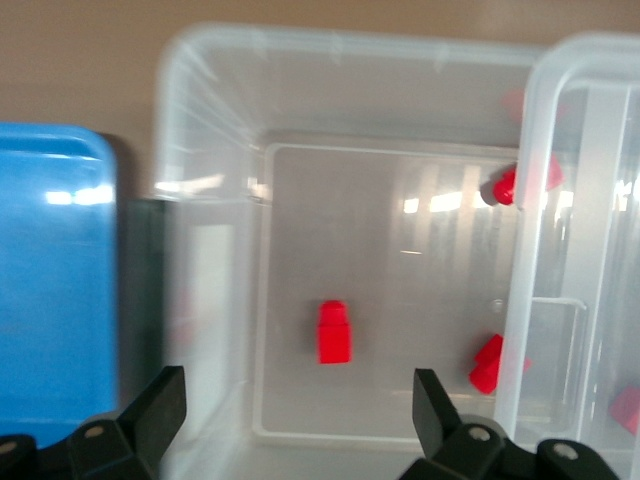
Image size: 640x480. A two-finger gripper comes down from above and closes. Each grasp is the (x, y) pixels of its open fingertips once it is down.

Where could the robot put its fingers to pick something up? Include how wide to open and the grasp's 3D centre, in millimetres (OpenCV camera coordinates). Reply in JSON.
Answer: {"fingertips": [[307, 326], [359, 326]], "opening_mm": 53, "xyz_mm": [10, 85, 398]}

